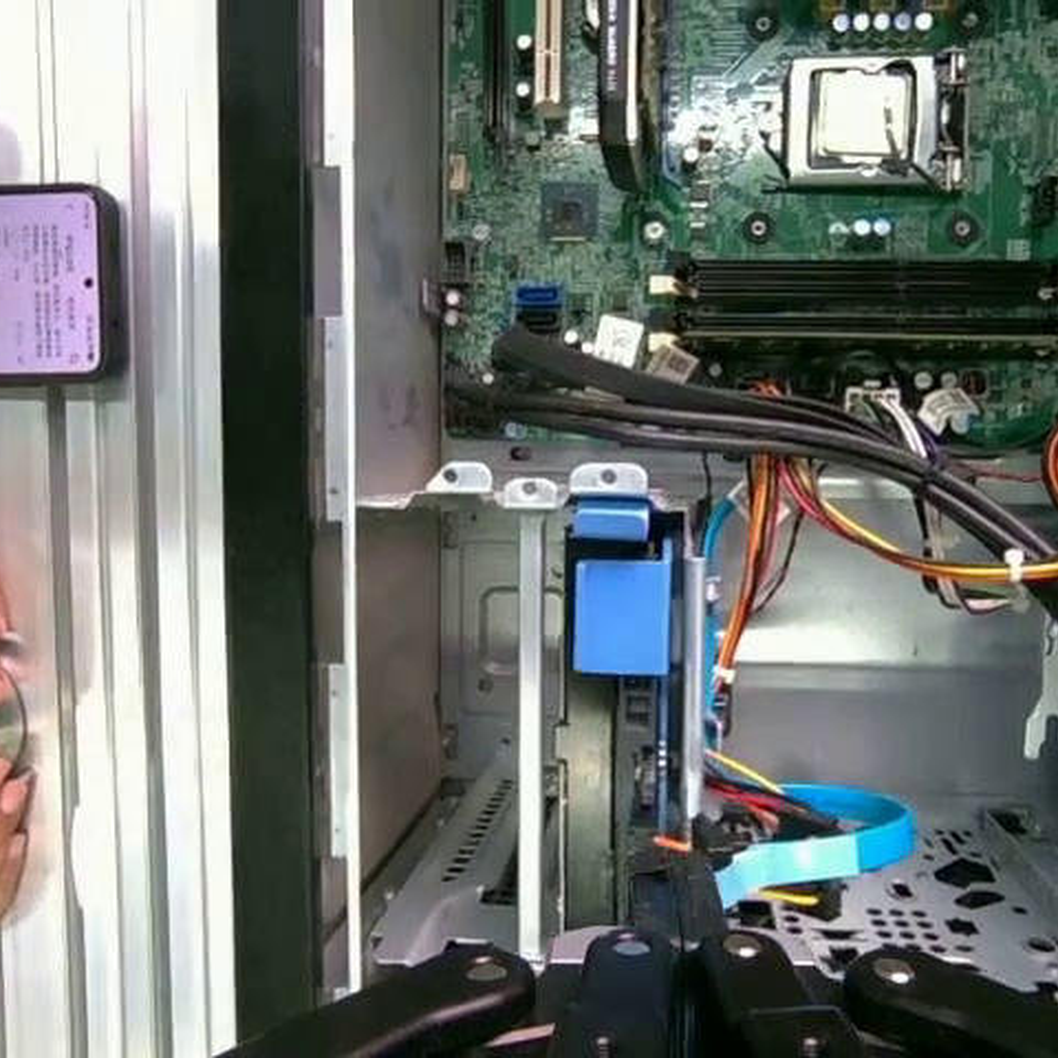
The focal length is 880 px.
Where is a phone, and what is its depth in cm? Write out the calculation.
Location: (9, 283)
Opposite edges: (20, 186), (20, 384)
Apparent size = 384 − 186 = 198 px
Physical size ≈ 7.9 cm
Depth = focal length × physical size / apparent size = 880 × 7.9 / 198 = 35.1 cm
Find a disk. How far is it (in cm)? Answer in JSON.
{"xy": [622, 613], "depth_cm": 19.6}
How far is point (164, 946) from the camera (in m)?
0.381
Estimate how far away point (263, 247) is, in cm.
18.1
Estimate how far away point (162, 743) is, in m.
0.375
